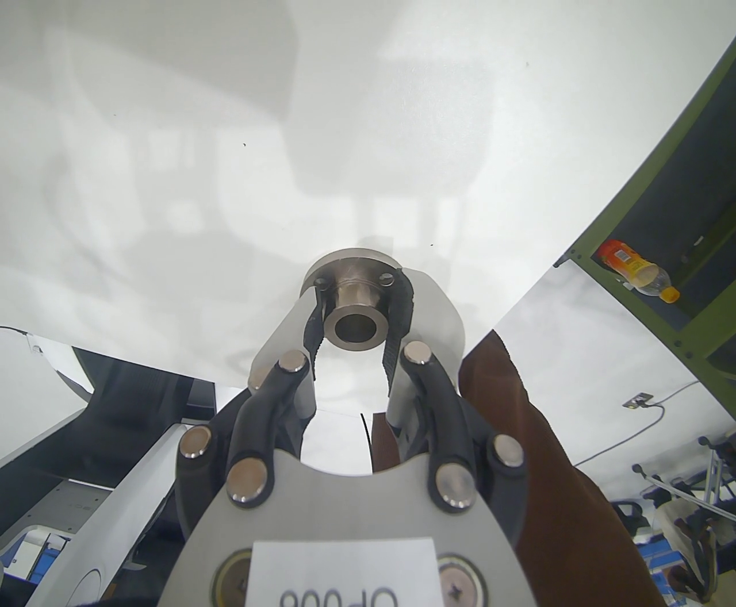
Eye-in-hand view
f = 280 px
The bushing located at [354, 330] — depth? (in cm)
Approximately 13.1 cm
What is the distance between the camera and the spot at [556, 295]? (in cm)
Approximately 92.9 cm
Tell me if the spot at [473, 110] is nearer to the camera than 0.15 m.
Yes
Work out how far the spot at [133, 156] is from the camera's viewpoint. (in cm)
Approximately 10.2 cm
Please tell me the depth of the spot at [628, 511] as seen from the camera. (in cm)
Approximately 207.8 cm
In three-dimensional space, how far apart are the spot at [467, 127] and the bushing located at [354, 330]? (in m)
Approximately 0.094 m
